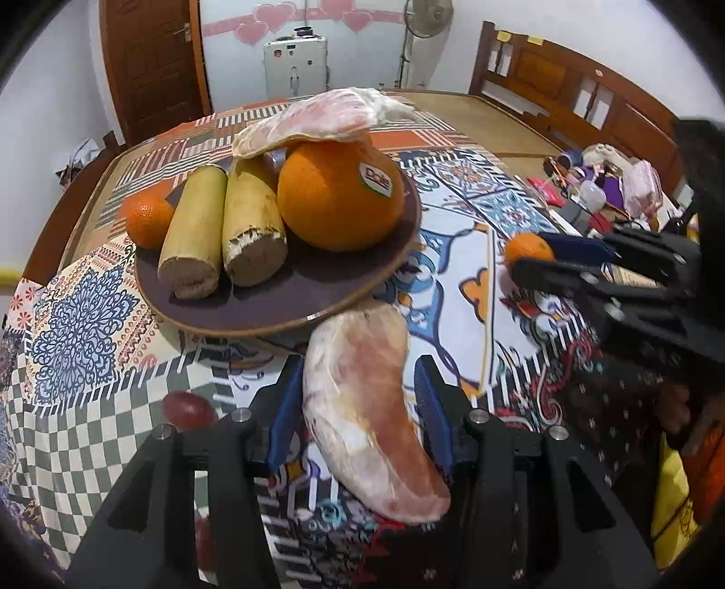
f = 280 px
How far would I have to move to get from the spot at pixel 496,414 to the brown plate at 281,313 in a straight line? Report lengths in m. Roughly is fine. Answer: about 0.11 m
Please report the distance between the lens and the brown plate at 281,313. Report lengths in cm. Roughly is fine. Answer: about 12 cm
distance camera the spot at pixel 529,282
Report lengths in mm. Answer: about 132 mm
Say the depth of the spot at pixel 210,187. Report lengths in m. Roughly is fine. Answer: about 0.15 m
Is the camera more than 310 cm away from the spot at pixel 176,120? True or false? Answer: false
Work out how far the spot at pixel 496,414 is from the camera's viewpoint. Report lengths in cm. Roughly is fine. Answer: about 11 cm
